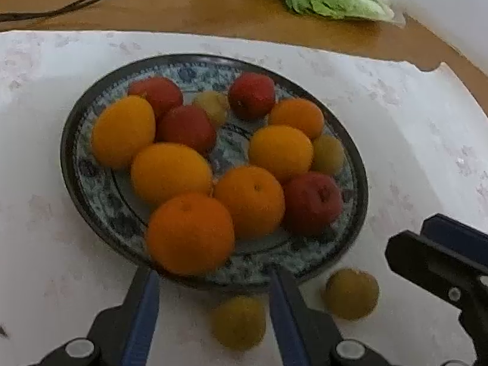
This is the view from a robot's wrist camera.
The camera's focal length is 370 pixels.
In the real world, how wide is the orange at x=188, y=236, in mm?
About 35mm.
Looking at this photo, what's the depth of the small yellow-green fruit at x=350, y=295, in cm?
About 15.4cm.
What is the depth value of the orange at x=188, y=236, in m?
About 0.138m.
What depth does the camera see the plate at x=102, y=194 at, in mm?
About 174mm.
